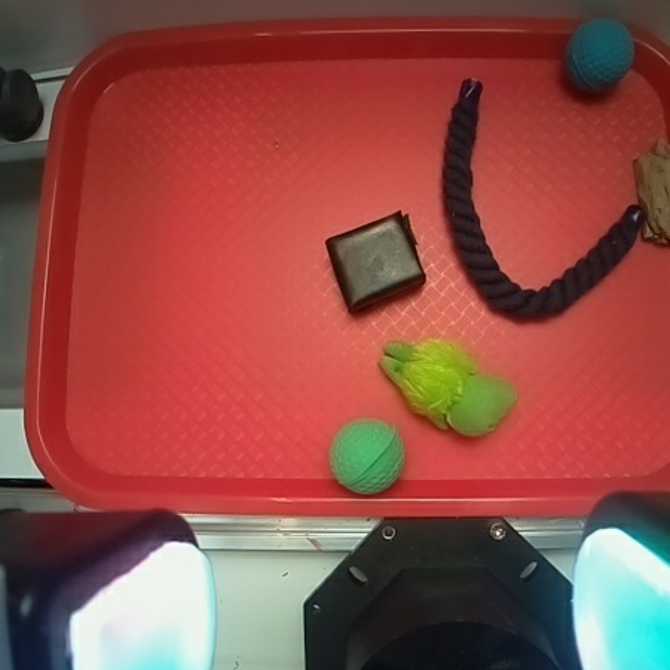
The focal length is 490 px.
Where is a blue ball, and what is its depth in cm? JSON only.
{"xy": [600, 55], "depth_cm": 27.8}
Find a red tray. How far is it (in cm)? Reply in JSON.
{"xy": [89, 297], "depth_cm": 30.7}
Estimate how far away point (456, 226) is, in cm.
29.2
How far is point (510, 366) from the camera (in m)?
0.292
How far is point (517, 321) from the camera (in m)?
0.294
